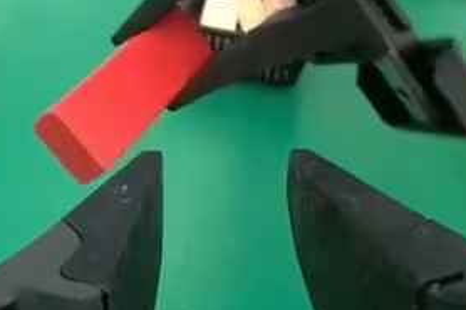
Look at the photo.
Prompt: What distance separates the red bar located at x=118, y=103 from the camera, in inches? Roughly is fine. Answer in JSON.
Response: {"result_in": 7}

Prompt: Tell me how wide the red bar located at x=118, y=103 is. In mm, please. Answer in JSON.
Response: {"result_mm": 24}

